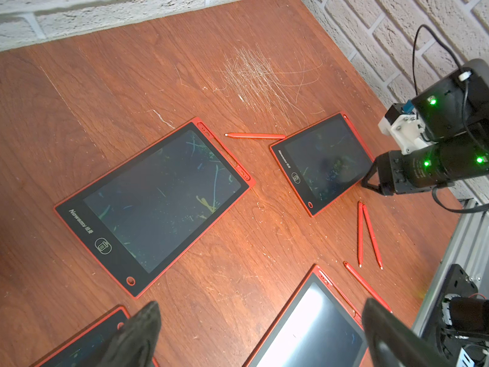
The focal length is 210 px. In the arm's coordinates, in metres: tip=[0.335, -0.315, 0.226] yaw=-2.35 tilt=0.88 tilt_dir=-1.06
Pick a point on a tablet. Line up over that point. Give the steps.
Tablet: pixel (142, 213)
Spot straight below the gripper: (215, 284)
Offset right in the image: about -0.103 m
Offset up in the image: about 0.084 m
Image right, in the arm's axes = (cos(yaw), sin(yaw)) = (cos(-2.35), sin(-2.35)) = (-0.703, -0.711)
Image up, in the arm's axes = (-sin(yaw), cos(yaw)) = (0.711, -0.703)
Move = offset right * image right + offset up * image up = -0.103 * (-0.703, -0.711) + 0.084 * (0.711, -0.703) = (0.132, 0.014) m
New position = tip + move = (0.335, -0.315) + (0.132, 0.014) = (0.467, -0.301) m
Length of the move = sqrt(0.132^2 + 0.014^2) = 0.133 m
Already lined up (within 0.02 m)? 0.133 >= 0.02, so no
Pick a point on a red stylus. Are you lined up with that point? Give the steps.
Red stylus: pixel (369, 223)
Spot straight below the gripper: (215, 284)
Offset right in the image: about 0.281 m
Offset up in the image: about 0.094 m
Image right, in the arm's axes = (cos(yaw), sin(yaw)) = (cos(-2.35), sin(-2.35)) = (-0.703, -0.711)
Image up, in the arm's axes = (-sin(yaw), cos(yaw)) = (0.711, -0.703)
Move = offset right * image right + offset up * image up = 0.281 * (-0.703, -0.711) + 0.094 * (0.711, -0.703) = (-0.131, -0.266) m
New position = tip + move = (0.335, -0.315) + (-0.131, -0.266) = (0.204, -0.581) m
Length of the move = sqrt((-0.131)^2 + (-0.266)^2) = 0.297 m
Lined up (within 0.02 m)? 0.297 >= 0.02, so no
